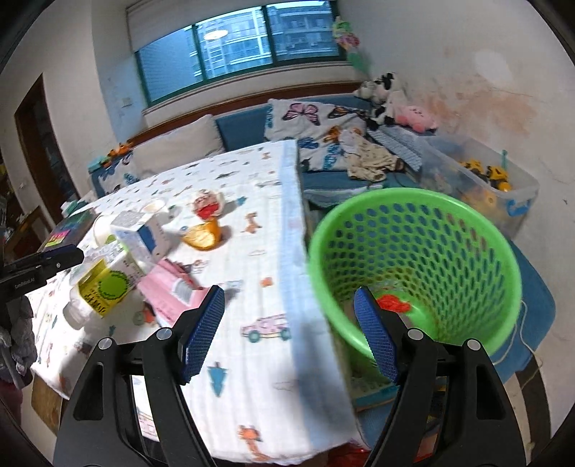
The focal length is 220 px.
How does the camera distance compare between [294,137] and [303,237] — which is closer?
[303,237]

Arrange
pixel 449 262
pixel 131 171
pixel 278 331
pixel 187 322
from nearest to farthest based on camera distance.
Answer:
pixel 187 322, pixel 278 331, pixel 449 262, pixel 131 171

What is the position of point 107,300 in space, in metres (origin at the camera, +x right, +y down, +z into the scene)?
(-0.249, 0.094, 0.217)

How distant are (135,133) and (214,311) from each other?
220.0cm

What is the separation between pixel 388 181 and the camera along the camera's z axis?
0.928 meters

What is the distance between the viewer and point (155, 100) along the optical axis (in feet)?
5.593

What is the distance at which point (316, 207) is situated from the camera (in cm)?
86.7

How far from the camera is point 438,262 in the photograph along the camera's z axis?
32.2 cm

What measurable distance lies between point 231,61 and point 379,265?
2.214 meters

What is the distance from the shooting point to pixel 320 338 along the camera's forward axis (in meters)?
0.171

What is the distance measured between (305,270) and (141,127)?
7.476 feet

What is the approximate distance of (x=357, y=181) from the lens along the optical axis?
0.973m

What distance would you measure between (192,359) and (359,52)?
1814 mm

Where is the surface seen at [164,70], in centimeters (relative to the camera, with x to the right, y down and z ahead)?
(-127.2, -164.2, 153.7)

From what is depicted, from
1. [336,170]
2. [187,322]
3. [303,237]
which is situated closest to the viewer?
[187,322]

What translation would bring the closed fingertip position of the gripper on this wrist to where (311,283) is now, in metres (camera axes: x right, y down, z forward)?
(0.022, 0.015, 0.089)

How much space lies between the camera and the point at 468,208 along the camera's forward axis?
250mm

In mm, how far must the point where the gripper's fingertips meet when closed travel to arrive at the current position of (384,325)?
63

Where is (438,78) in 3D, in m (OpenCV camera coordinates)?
(0.726, -0.747, 0.693)

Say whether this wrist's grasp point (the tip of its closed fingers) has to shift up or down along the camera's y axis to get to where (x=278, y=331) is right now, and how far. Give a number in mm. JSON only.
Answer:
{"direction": "down", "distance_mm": 53}

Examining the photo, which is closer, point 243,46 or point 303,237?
point 303,237

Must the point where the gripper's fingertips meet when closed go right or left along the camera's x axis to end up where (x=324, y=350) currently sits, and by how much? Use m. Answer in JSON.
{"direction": "right", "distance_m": 0.028}

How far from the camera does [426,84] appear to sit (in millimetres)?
799

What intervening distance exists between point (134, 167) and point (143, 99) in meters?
1.158

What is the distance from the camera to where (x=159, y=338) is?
0.065m

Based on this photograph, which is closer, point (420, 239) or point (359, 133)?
point (420, 239)

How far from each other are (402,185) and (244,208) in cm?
80.9
